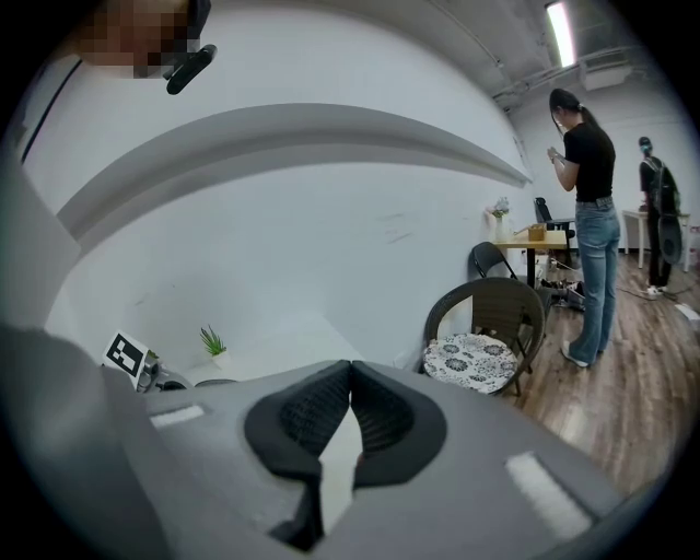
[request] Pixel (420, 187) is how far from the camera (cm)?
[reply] Somewhere near 79.0 cm.
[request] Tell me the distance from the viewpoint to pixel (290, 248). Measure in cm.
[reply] Depth: 55.2 cm.
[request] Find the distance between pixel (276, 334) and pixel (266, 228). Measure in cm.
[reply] About 37.5 cm apart.
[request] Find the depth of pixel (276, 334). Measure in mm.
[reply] Roughly 548 mm from the viewpoint.
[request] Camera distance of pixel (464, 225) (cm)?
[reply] Roughly 97.9 cm.
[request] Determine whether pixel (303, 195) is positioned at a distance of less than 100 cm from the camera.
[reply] Yes
